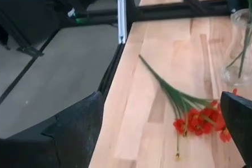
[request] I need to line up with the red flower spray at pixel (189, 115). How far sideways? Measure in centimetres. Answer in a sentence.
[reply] Laterally, the red flower spray at pixel (189, 115) lies away from the gripper tips by 5.9 centimetres to the right.
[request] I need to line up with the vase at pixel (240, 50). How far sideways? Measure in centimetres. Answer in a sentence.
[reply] Laterally, the vase at pixel (240, 50) lies away from the gripper tips by 15.6 centimetres to the right.
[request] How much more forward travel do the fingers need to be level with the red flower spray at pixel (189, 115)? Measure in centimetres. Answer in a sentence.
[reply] Only counting the approach direction, the red flower spray at pixel (189, 115) is forward of the fingertip plane by 16.0 centimetres.
